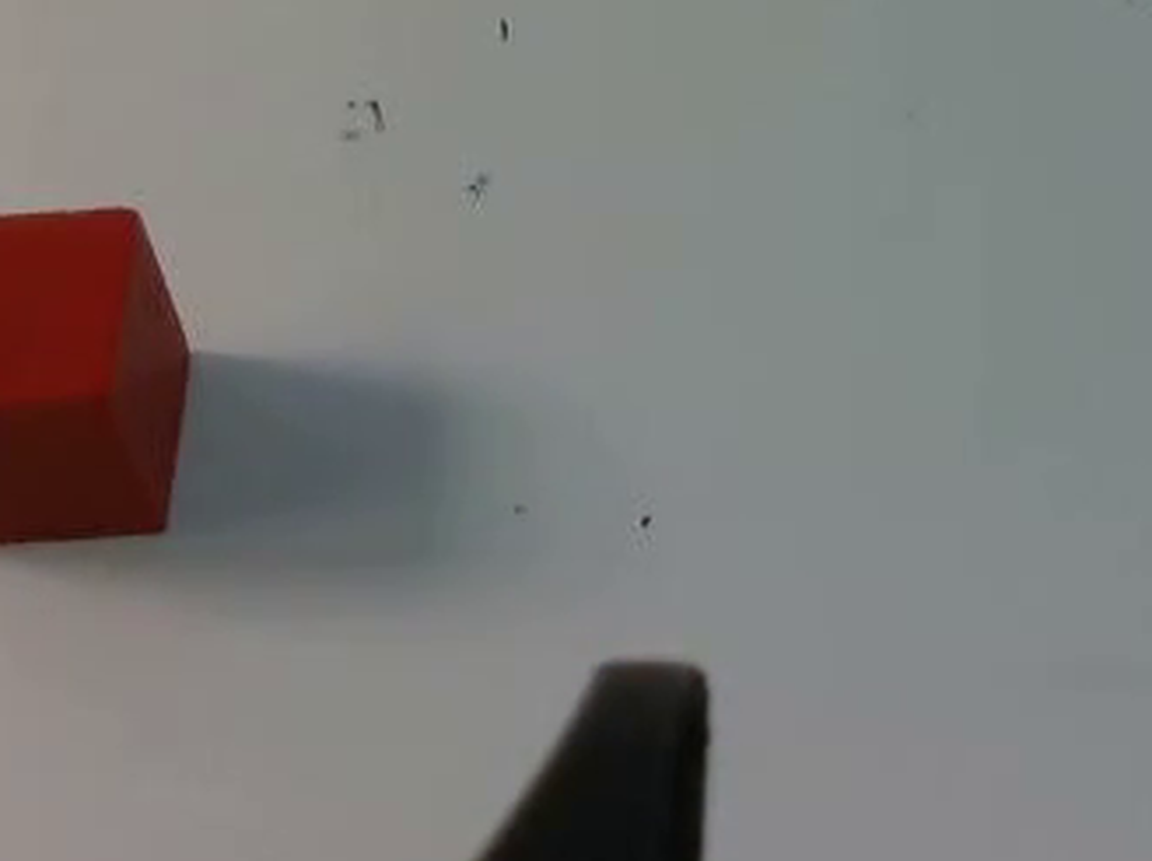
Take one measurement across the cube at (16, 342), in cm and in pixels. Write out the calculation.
True size ≈ 6.9 cm
Edge pixels: (11, 215), (26, 540)
Size in pixels = sqrt((26 - 11)^2 + (540 - 215)^2) = 325 px
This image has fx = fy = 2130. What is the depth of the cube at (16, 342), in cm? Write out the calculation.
Depth = focal length * true size / size in pixels = 2130 * 6.9 / 325 = 45.2 cm
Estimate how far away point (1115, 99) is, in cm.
54.0
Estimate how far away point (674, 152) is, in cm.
53.0
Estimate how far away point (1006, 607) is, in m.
0.45
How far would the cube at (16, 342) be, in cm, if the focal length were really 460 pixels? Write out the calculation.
Depth = focal length * true size / size in pixels = 460 * 6.9 / 325 = 9.8 cm
